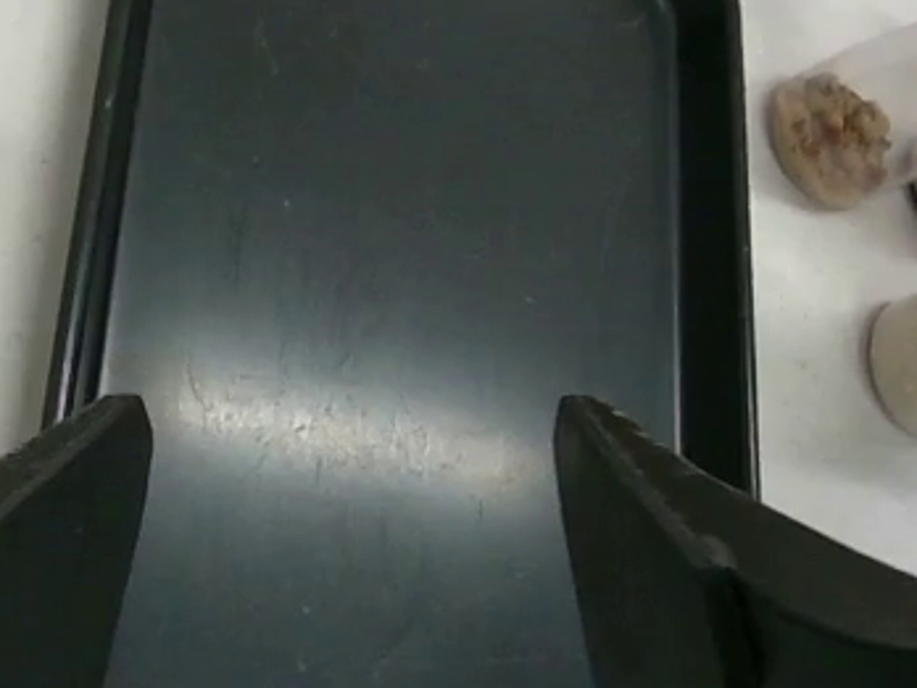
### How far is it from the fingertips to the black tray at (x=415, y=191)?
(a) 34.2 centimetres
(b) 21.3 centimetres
b

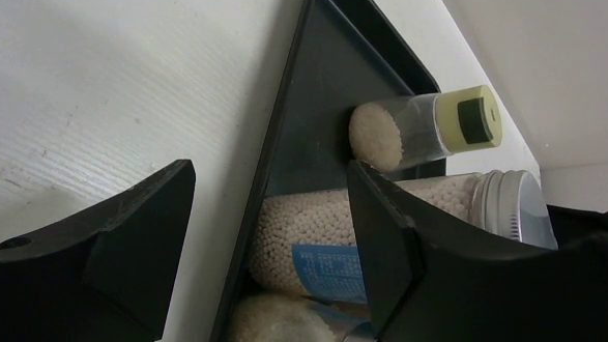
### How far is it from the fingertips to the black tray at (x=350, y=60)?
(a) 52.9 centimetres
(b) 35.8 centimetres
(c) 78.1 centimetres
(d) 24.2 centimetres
d

